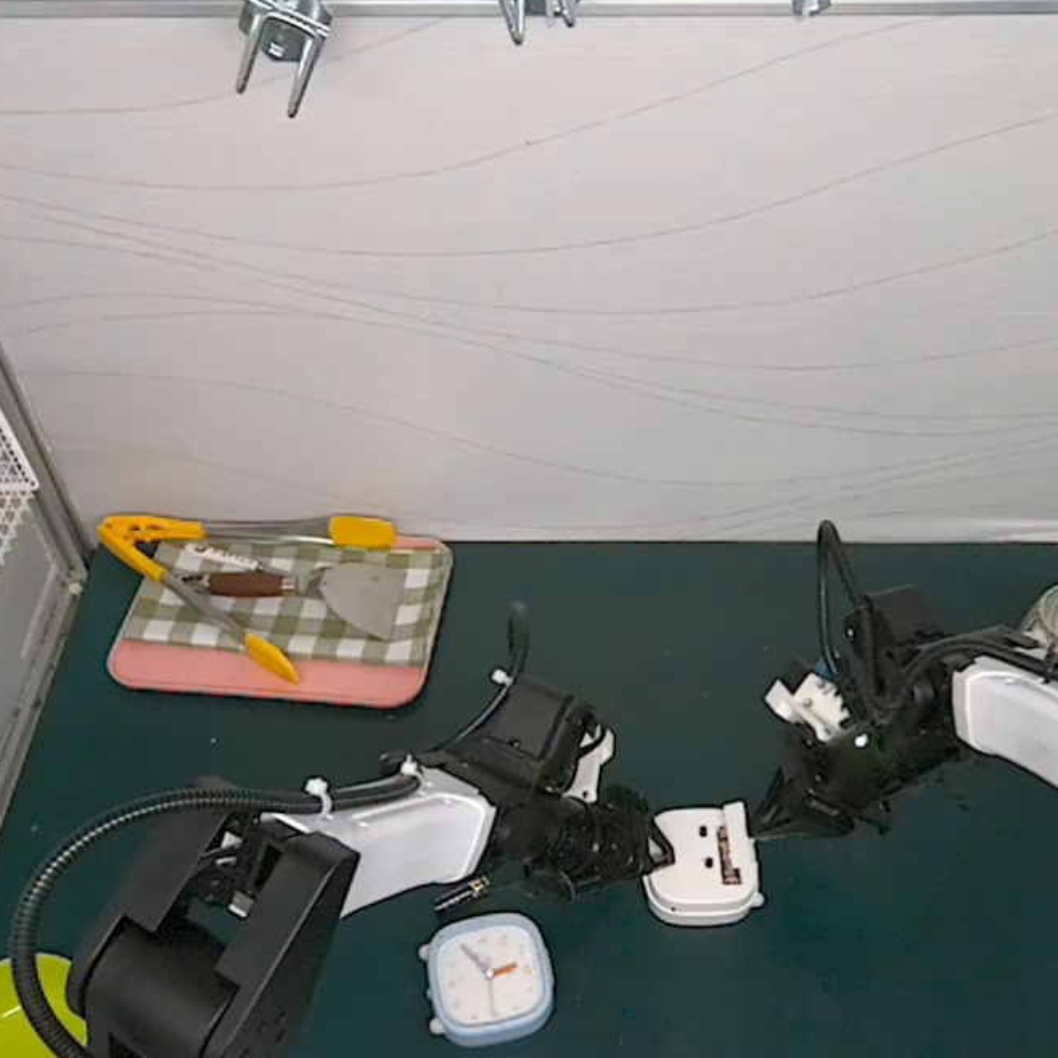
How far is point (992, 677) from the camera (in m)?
0.72
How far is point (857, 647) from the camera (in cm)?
86.7
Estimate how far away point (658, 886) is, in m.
0.95
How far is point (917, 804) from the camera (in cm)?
85.1
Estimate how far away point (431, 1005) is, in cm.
88.4
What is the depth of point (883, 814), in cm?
91.7
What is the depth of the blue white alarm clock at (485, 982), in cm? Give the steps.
Edges: (485, 914), (485, 1049)
Physical span: about 10.2 cm
Span in the image = 1049 - 914 = 135 px
Focal length: about 1180 px
Depth = focal length * physical span / span in the image = 1180 * 10.2 / 135 = 89.2 cm
